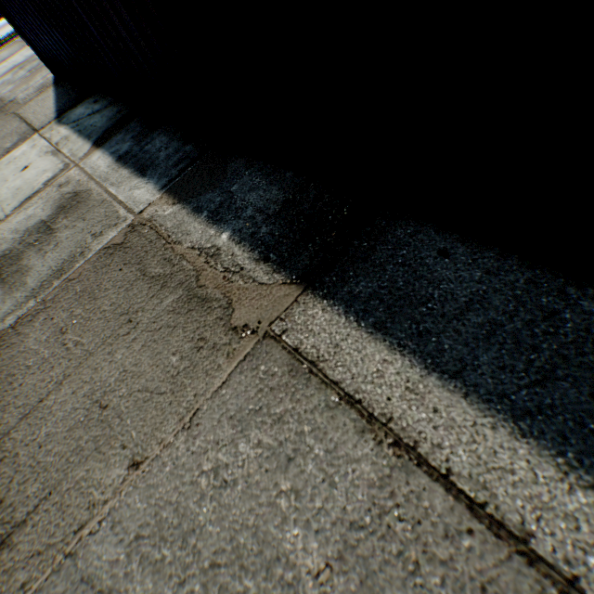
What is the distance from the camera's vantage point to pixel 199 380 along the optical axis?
1785 millimetres

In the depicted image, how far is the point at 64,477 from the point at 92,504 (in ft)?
0.94

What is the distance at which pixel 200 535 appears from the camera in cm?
138

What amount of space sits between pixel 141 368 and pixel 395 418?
5.22ft

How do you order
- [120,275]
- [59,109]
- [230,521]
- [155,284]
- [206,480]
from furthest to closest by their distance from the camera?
[59,109] → [120,275] → [155,284] → [206,480] → [230,521]

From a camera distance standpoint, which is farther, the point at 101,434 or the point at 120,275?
the point at 120,275

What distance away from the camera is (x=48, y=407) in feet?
6.59

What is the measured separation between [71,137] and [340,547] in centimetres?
581

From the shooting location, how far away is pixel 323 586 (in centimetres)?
117

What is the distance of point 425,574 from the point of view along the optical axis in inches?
43.6

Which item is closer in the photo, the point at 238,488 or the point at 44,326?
the point at 238,488

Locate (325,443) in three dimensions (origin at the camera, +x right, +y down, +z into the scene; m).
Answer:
(0.14, 0.70, 1.42)

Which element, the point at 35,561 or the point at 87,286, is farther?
the point at 87,286

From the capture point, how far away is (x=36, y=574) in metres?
1.50

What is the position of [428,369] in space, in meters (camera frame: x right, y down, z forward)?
(0.64, 0.36, 1.45)

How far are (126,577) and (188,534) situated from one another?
343 mm

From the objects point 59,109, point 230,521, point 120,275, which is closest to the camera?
point 230,521

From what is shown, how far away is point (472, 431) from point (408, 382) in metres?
0.31

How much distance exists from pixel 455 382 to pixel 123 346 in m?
2.08

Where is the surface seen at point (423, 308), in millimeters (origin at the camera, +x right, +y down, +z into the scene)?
(686, 63, 1608)

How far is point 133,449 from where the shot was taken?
1.69m

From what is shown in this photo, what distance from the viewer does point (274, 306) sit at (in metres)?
1.89

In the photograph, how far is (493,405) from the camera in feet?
4.29
